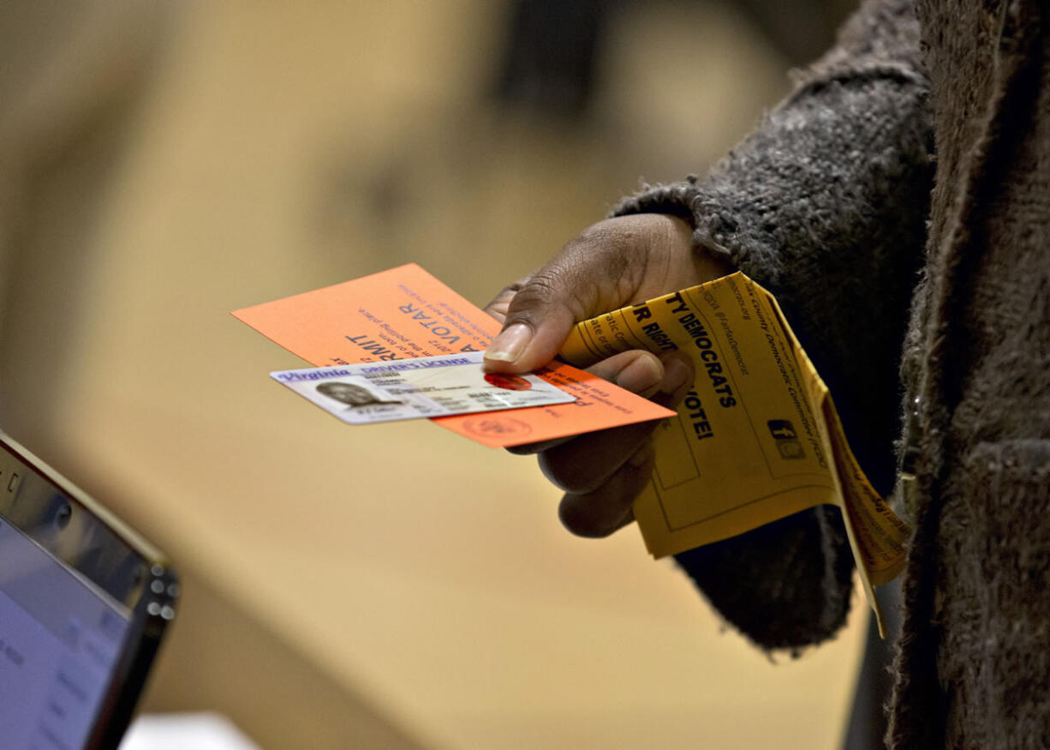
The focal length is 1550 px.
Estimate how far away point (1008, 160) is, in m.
0.358
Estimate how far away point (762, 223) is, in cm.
46.4
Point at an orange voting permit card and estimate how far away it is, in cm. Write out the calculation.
Location: (426, 333)
Edge pixels: (236, 311), (671, 415)
Apparent span = sqrt((671 - 236)^2 + (415 - 311)^2) = 447 px
True span: about 13.1 cm
Distance = focal length * true span / apparent span = 1550 * 13.1 / 447 = 45.4 cm
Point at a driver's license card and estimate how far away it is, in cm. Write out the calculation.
Location: (417, 387)
Edge pixels: (270, 375), (575, 399)
Apparent span = sqrt((575 - 270)^2 + (399 - 375)^2) = 306 px
True span: about 8.1 cm
Distance = focal length * true span / apparent span = 1550 * 8.1 / 306 = 41.0 cm
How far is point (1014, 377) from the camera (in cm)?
35.2
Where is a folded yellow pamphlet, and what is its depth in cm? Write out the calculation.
Location: (744, 428)
Edge pixels: (641, 305), (880, 627)
Apparent span = sqrt((880 - 641)^2 + (627 - 305)^2) = 401 px
True span: about 11.6 cm
Distance = focal length * true span / apparent span = 1550 * 11.6 / 401 = 44.8 cm
